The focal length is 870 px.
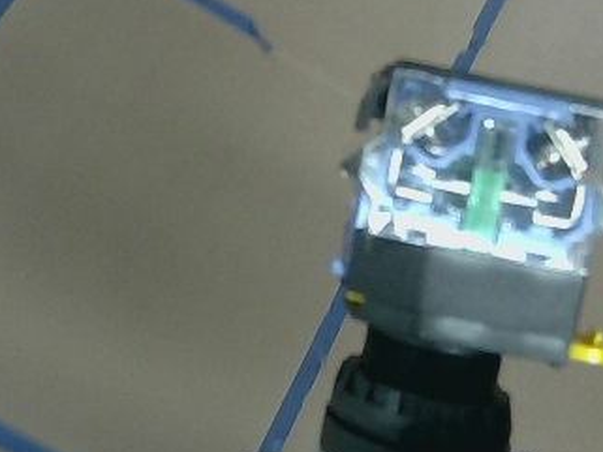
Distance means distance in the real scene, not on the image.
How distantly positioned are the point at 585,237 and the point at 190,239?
357 millimetres

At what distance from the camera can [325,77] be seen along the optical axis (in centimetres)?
49.4

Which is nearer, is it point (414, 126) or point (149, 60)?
point (414, 126)

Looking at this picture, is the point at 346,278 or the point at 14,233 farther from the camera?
the point at 14,233

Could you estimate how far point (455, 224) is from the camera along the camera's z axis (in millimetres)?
117

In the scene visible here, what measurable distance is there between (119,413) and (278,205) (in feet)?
0.441

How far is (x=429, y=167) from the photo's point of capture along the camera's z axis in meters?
0.116

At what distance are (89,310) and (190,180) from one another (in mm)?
85

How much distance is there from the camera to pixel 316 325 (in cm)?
45.8

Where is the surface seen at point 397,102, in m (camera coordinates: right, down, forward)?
(0.013, -0.017, 0.116)

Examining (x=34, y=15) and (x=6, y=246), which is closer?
(x=6, y=246)

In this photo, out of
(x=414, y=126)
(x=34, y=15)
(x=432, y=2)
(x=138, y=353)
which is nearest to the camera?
(x=414, y=126)

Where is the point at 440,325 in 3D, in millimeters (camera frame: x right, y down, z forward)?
(19, 13, 118)

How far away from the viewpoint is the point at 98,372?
43.7cm

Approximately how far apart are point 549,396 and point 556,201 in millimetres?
378

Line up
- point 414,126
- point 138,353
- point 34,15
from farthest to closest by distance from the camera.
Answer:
point 34,15 > point 138,353 > point 414,126

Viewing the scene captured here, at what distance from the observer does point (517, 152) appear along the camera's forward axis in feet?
0.378

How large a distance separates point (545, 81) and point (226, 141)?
195mm

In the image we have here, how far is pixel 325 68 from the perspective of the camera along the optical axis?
495 mm

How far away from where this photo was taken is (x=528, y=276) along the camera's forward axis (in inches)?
4.59

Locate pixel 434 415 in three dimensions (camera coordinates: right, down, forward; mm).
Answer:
(18, 26, 121)

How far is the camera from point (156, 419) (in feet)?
1.428

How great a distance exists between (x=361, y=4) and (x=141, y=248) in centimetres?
19.3
